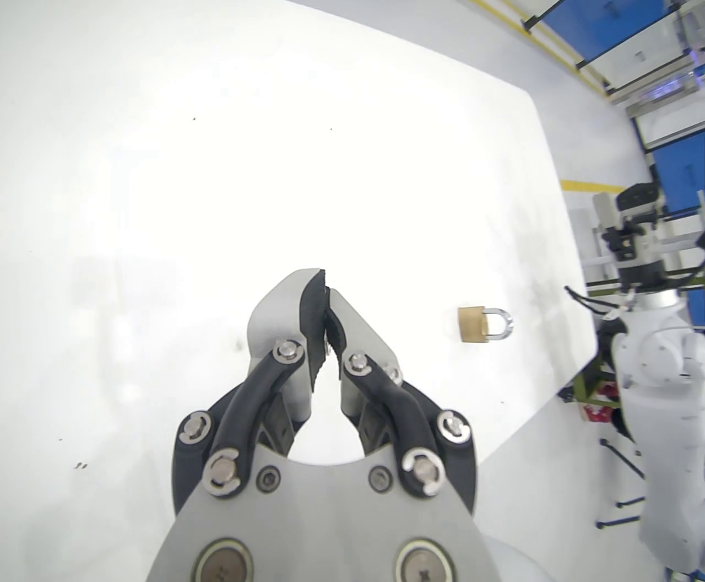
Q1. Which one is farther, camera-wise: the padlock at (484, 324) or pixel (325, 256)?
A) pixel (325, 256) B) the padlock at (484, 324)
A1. B

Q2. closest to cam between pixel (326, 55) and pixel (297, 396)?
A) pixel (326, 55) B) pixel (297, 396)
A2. B

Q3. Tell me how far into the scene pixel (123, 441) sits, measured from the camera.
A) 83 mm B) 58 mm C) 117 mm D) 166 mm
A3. D

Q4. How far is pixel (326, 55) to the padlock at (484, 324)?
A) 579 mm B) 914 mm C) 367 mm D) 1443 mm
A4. C

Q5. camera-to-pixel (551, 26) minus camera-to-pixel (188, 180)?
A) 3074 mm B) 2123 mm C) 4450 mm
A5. B

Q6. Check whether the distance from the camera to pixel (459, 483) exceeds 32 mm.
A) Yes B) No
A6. A

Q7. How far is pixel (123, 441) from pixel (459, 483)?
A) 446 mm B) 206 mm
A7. B

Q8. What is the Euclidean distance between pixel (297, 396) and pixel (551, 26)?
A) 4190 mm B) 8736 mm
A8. A

